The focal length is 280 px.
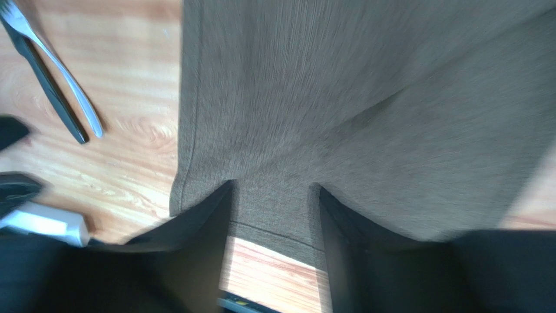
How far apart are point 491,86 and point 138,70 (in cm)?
25.4

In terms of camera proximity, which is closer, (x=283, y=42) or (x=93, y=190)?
(x=283, y=42)

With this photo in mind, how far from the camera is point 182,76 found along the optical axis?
0.22 m

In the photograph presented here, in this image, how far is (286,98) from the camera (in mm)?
201

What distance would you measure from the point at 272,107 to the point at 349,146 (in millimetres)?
63

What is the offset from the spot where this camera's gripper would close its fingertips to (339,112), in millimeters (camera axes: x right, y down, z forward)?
(45, -46, 42)

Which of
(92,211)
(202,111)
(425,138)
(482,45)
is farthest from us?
(92,211)

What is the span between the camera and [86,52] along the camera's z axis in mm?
249

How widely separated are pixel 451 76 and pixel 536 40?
0.04m

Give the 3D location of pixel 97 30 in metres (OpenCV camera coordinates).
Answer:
(-0.151, -0.107, 0.236)

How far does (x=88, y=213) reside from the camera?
1.111 ft

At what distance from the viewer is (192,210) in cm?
10.5

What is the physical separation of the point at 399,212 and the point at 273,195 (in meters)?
0.10

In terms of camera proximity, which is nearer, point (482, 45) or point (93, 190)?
point (482, 45)

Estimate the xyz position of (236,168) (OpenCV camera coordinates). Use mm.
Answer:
(-33, 11, 239)

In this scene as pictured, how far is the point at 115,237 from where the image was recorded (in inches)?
13.29

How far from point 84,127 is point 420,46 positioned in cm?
30.9

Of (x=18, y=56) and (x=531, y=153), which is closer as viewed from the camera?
(x=531, y=153)

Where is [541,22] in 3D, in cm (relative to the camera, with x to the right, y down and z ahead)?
(13.5, -6.7, 14.1)

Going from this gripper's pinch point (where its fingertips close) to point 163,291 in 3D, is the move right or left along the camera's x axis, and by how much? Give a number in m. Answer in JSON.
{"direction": "left", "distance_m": 0.023}

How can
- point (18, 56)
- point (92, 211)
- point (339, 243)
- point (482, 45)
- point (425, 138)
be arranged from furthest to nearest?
point (92, 211), point (18, 56), point (425, 138), point (482, 45), point (339, 243)

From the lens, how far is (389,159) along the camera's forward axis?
0.629ft

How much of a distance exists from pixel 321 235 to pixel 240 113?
127 mm

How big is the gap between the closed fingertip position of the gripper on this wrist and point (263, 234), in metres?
0.12

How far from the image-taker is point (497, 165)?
0.17 m

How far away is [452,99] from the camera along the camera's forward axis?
166 millimetres

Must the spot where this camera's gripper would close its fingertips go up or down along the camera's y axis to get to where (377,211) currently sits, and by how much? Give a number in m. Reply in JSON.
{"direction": "down", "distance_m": 0.025}
